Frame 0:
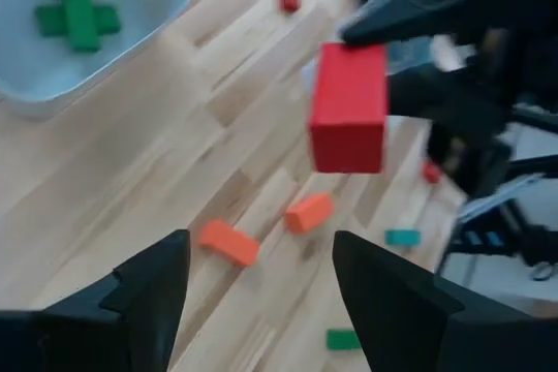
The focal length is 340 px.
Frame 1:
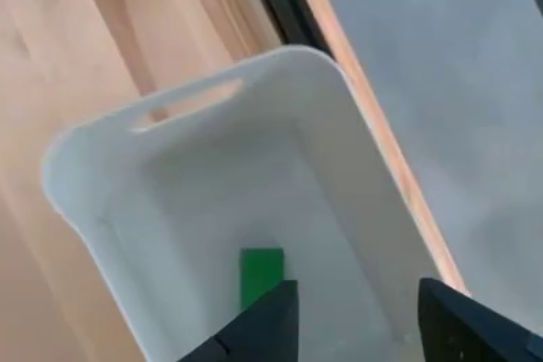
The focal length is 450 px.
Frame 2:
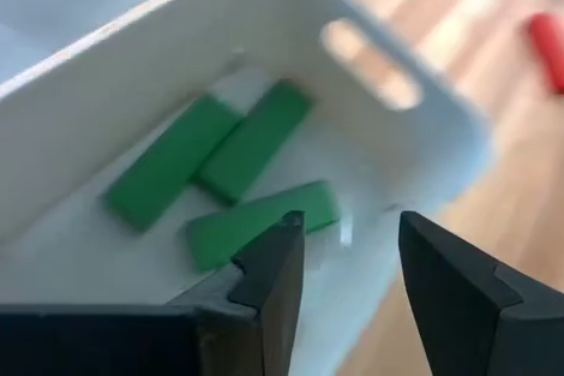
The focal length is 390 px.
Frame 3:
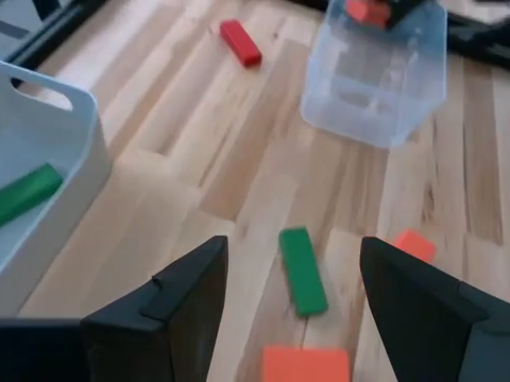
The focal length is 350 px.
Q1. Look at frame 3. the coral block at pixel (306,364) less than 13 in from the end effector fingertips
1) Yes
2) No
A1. 1

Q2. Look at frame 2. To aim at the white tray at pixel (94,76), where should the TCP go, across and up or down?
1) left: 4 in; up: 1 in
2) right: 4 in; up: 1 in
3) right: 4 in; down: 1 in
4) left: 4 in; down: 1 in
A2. 1

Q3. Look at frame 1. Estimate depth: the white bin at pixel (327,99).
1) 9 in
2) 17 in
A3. 1

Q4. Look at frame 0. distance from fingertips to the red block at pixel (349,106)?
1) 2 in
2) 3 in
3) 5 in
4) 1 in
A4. 2

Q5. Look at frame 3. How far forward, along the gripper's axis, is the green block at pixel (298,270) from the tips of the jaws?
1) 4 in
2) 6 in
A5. 2

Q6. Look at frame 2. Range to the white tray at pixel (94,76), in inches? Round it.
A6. 5 in

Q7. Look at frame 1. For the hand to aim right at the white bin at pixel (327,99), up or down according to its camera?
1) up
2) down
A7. 1

